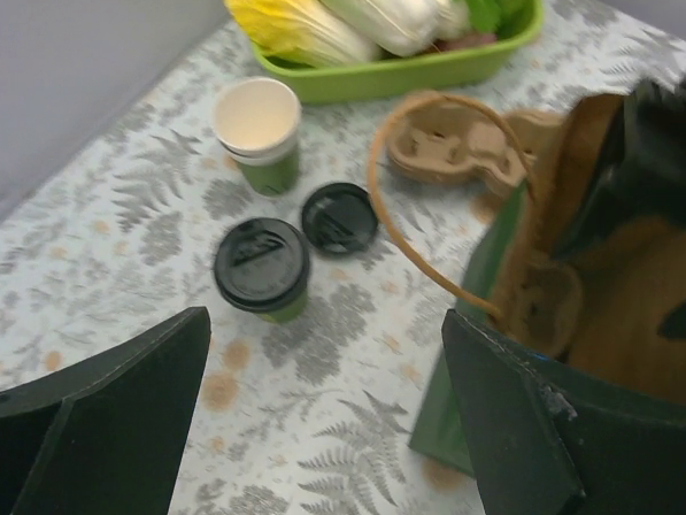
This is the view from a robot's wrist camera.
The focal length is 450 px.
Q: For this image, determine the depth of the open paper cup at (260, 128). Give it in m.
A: 0.445
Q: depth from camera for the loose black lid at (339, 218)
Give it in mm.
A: 529
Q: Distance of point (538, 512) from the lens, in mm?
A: 84
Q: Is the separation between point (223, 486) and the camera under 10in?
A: No
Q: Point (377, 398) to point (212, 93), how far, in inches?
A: 18.0
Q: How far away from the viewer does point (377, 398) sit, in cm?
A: 45.9
